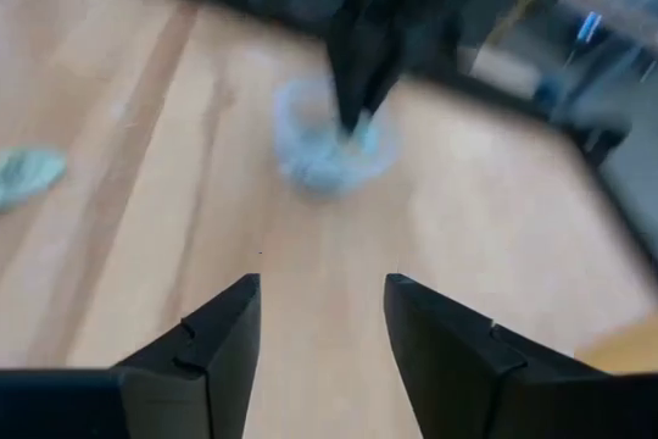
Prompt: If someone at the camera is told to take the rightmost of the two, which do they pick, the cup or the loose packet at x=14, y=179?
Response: the cup

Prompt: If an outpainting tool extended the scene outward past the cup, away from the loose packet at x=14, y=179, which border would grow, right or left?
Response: right

